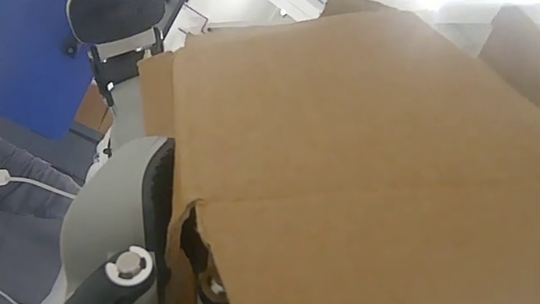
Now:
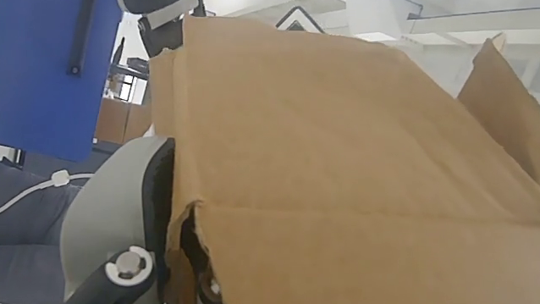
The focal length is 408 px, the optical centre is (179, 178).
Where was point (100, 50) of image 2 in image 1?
hidden
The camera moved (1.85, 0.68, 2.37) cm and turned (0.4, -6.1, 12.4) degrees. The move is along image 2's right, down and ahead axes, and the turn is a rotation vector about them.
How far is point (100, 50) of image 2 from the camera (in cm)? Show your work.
Same point in image 1: hidden, so can't triangulate
Depth: about 61.8 cm
